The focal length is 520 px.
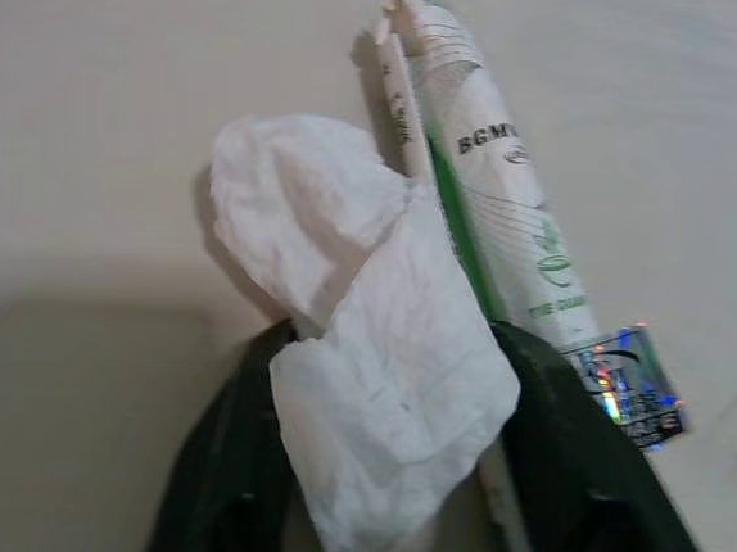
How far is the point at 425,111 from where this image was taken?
0.401 feet

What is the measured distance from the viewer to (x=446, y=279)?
0.081 m

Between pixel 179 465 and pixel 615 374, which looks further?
pixel 615 374

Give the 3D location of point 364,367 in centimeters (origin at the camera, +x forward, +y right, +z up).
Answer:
(7.2, -0.1, -1.3)

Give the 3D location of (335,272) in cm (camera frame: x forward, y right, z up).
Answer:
(8.9, -0.6, 0.1)

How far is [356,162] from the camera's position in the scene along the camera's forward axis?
9.5cm

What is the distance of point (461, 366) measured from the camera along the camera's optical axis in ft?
0.246

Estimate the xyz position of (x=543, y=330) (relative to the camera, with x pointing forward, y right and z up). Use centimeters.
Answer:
(9.9, 3.3, -1.0)

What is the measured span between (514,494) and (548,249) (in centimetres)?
4.8

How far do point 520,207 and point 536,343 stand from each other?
0.115 ft

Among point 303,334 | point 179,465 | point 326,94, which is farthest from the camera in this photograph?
point 326,94

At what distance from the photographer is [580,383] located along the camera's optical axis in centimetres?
7.8

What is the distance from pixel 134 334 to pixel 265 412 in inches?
1.57

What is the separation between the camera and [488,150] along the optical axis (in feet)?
0.373

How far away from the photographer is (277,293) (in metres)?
0.093

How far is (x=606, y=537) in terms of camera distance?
0.219ft

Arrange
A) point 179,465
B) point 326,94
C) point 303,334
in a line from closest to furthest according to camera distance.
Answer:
point 179,465 → point 303,334 → point 326,94

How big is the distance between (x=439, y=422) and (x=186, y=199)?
0.227ft

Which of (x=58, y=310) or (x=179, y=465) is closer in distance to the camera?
(x=179, y=465)

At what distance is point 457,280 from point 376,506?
0.117 feet

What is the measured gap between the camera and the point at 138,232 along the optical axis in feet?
0.332

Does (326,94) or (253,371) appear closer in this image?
(253,371)

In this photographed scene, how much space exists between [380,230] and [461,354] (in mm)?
24
